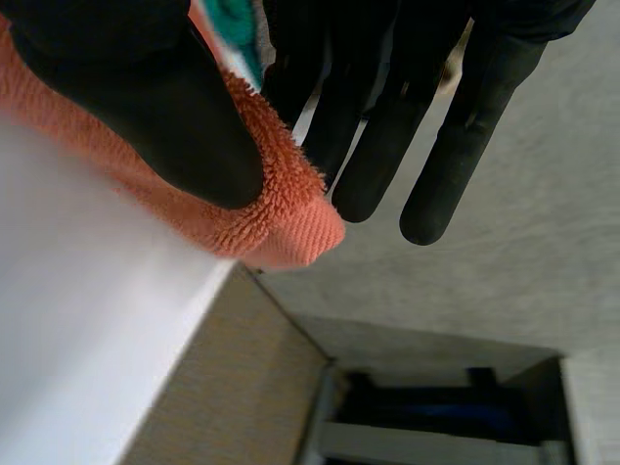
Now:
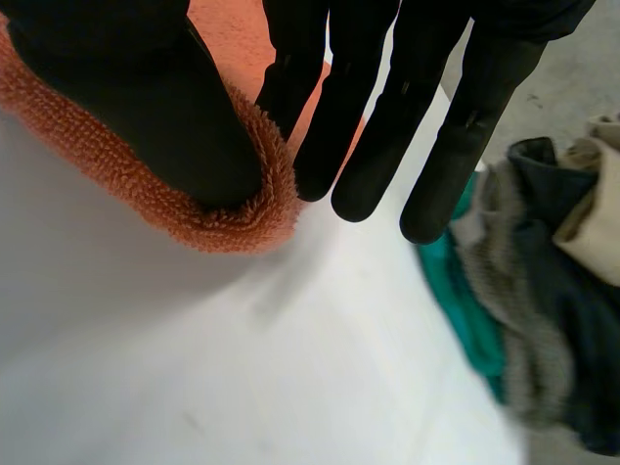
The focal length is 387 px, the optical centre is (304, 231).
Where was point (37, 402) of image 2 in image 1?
out of view
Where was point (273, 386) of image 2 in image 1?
out of view
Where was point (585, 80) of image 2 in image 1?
out of view
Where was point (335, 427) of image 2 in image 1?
out of view
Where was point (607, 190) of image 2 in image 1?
out of view
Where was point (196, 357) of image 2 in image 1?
out of view
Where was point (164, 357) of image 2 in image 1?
out of view
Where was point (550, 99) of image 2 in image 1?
out of view
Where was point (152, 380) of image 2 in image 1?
out of view
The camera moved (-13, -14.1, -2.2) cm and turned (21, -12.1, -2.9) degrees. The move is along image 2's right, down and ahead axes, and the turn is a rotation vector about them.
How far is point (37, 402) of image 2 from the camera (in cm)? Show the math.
In image 1: out of view, so can't triangulate
Depth ≈ 11.4 cm
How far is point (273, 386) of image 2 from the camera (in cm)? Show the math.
In image 1: out of view, so can't triangulate
Depth ≈ 17.4 cm
